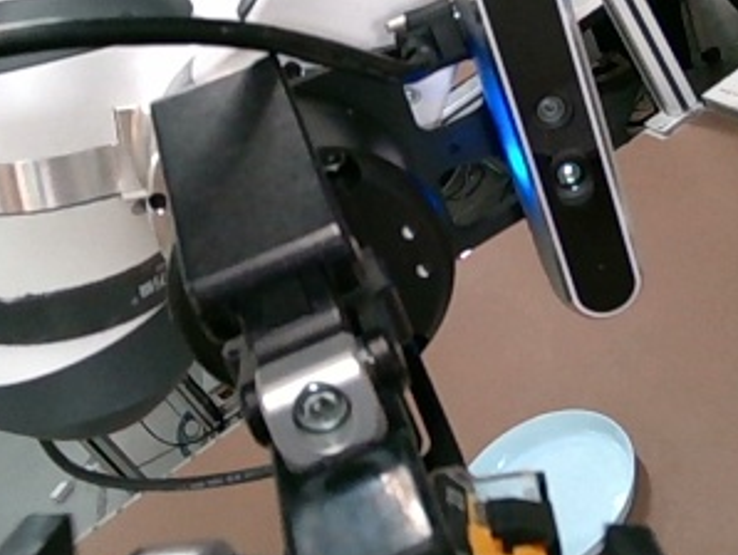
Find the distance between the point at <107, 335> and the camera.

The camera is 38.2 cm from the point at <107, 335>.

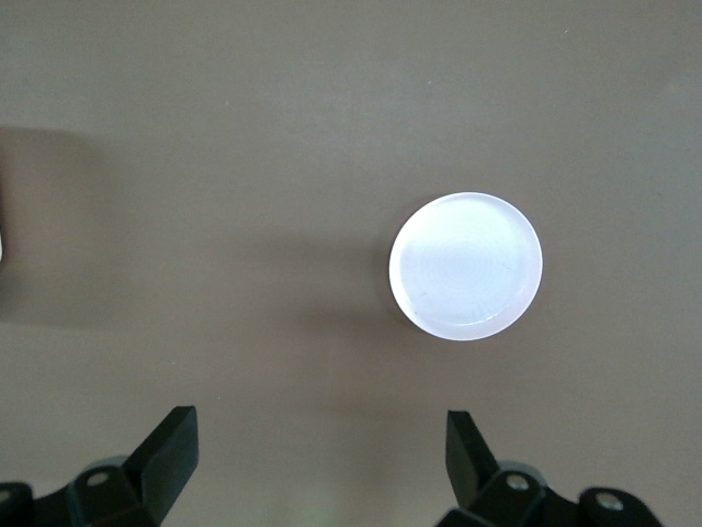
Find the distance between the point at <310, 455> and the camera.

The camera is 59.0 cm from the point at <310, 455>.

